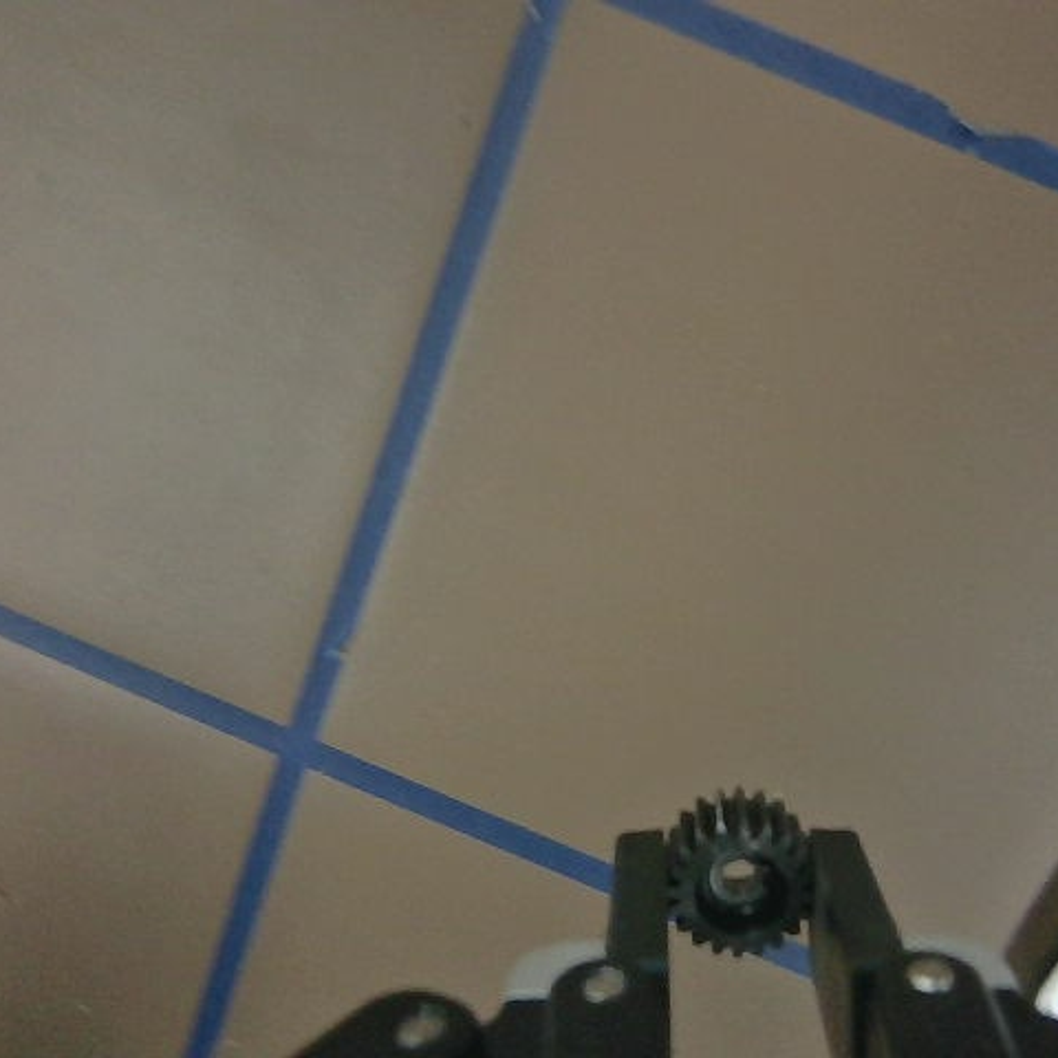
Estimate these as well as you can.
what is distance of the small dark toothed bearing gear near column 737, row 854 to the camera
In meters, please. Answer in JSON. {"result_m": 0.144}
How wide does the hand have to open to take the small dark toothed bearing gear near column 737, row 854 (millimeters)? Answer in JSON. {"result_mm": 19}
